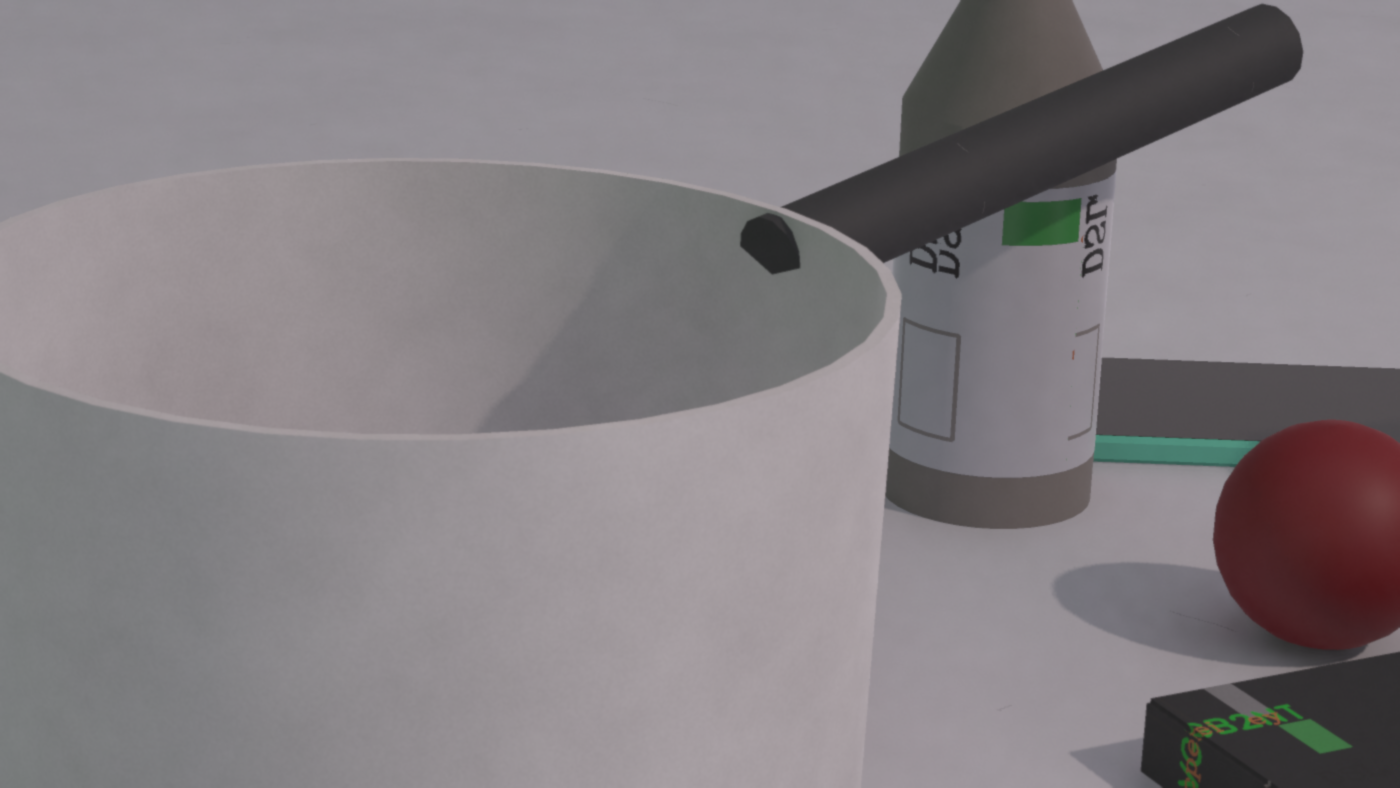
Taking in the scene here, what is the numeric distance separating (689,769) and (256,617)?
0.09 metres

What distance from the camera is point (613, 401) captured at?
0.71m

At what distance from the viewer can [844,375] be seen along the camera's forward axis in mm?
567

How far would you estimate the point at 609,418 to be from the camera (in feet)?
2.35

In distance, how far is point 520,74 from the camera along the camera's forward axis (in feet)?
4.31

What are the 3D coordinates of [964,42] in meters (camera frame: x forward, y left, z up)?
(0.779, -0.070, 0.093)

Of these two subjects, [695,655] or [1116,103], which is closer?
[695,655]

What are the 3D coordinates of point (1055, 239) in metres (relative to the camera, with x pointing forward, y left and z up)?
(0.781, -0.094, 0.041)

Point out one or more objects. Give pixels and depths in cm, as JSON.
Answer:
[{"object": "pot", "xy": [496, 546], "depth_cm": 53.0}]

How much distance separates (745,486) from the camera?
55.1 centimetres

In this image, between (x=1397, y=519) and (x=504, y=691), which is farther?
(x=1397, y=519)

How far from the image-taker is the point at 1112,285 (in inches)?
40.55

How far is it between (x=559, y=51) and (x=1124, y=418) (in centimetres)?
55.2

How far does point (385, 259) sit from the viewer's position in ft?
2.33

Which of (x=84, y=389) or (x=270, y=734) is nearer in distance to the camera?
(x=270, y=734)

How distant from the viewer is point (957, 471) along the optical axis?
2.631 feet

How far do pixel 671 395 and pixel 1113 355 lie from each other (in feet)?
0.94

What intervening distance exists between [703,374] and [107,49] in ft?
2.32
